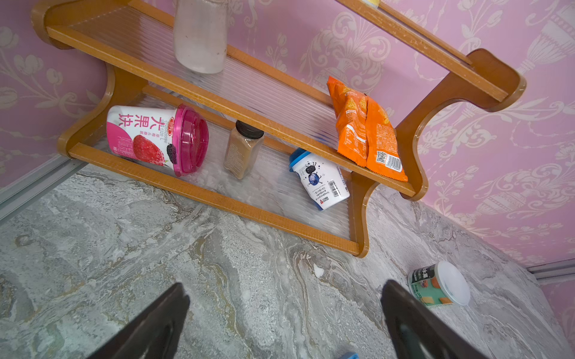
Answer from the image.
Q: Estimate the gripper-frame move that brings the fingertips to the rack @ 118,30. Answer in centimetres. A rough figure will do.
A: left 21 cm; up 13 cm; forward 24 cm
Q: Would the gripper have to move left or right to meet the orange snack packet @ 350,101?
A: right
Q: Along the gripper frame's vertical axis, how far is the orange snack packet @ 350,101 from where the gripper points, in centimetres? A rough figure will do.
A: up 5 cm
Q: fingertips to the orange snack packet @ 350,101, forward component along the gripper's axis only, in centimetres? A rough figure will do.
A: 23 cm
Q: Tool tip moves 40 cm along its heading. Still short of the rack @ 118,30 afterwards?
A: nope
